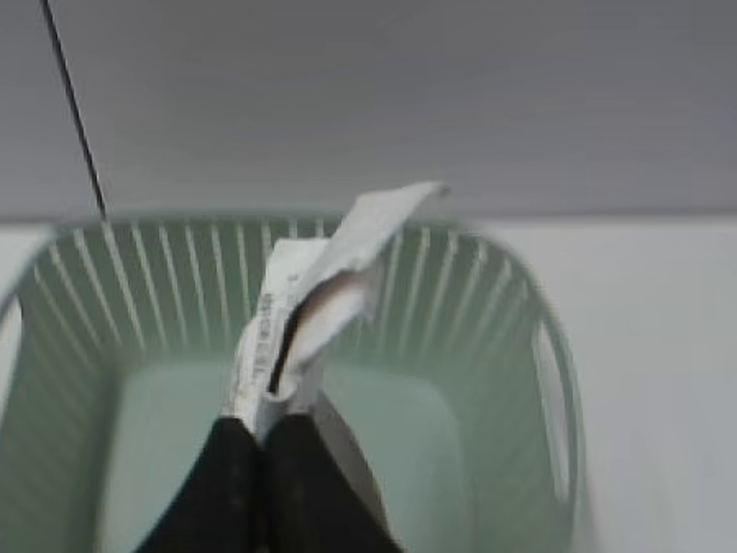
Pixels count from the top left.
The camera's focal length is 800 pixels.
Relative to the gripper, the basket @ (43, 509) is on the left.
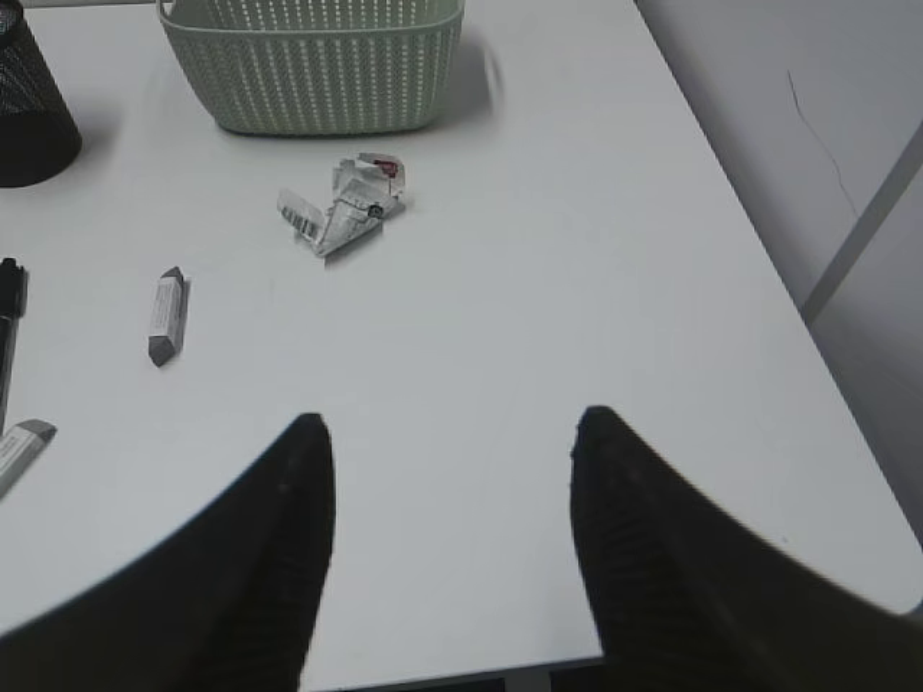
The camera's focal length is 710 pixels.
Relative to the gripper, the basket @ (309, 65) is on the left.
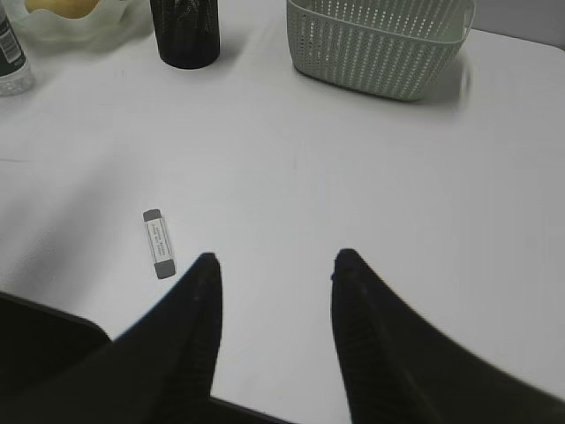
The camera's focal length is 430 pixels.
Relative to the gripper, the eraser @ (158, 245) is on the left.
